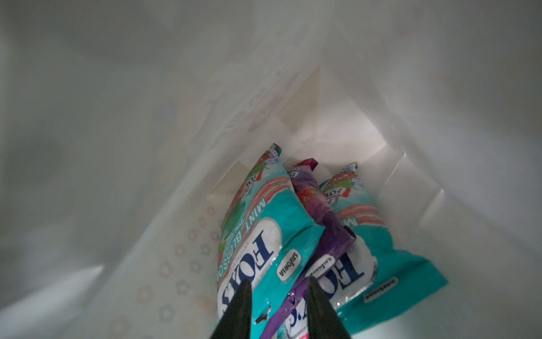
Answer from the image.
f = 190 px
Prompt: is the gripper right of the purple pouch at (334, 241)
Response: no

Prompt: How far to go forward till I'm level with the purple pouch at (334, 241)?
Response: 3.7 centimetres

